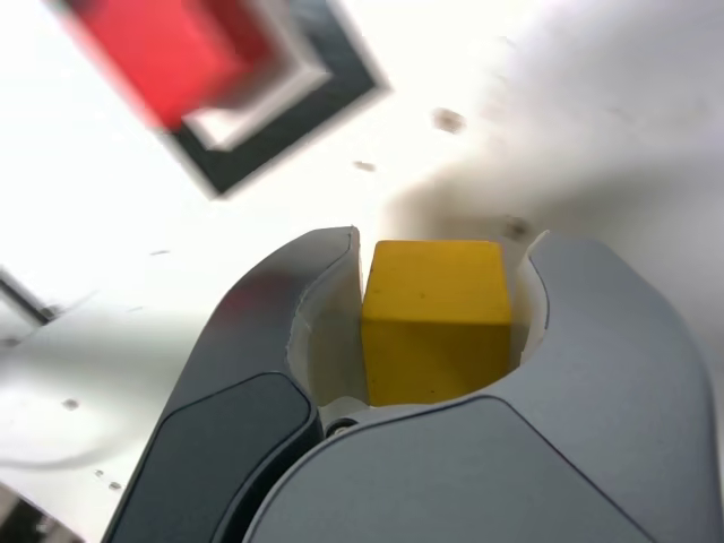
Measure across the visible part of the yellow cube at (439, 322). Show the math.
True size: about 3.7 cm
Edge pixels: (362, 322), (511, 322)
Apparent size = 511 - 362 = 149 px
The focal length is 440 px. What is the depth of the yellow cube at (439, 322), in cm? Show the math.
Depth = focal length * true size / apparent size = 440 * 3.7 / 149 = 10.9 cm
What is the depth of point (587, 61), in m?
0.150
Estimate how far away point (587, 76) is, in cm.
15.3
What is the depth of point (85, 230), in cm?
24.4
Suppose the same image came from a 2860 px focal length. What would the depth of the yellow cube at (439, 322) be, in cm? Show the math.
Depth = focal length * true size / apparent size = 2860 * 3.7 / 149 = 71.0 cm
